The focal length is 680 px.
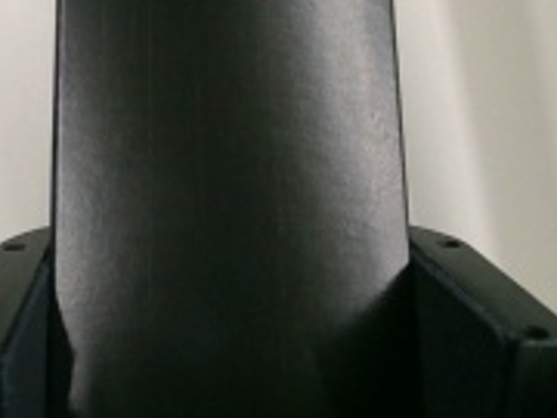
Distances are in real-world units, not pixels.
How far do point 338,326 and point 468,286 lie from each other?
1.6 cm

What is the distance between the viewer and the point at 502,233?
0.700 feet

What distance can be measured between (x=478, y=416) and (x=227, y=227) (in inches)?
1.39

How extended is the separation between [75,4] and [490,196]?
0.524ft

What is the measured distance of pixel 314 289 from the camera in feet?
0.280

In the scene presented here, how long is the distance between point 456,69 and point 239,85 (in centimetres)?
14.8

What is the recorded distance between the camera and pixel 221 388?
0.081 m

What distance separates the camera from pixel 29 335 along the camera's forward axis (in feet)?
0.233

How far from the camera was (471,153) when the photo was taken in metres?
0.220

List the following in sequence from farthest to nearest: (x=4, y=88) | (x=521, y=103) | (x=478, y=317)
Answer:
1. (x=521, y=103)
2. (x=4, y=88)
3. (x=478, y=317)

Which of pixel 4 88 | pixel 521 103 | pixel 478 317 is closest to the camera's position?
pixel 478 317

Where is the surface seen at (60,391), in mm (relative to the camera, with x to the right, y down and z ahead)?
(-26, 22, 78)

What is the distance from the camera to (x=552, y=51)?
0.191m

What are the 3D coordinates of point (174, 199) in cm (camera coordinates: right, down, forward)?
(-1.3, -0.1, 8.4)

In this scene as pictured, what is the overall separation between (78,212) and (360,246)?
0.036 m

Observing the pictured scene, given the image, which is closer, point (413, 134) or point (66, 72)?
point (66, 72)

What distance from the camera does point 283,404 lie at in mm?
82

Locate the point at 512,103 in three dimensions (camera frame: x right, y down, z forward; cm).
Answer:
(6.5, -3.0, 20.5)

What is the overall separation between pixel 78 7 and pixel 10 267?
0.115 ft

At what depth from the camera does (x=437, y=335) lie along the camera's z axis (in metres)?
0.083

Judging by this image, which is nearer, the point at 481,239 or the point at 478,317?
the point at 478,317

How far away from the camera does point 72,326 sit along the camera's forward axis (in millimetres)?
80
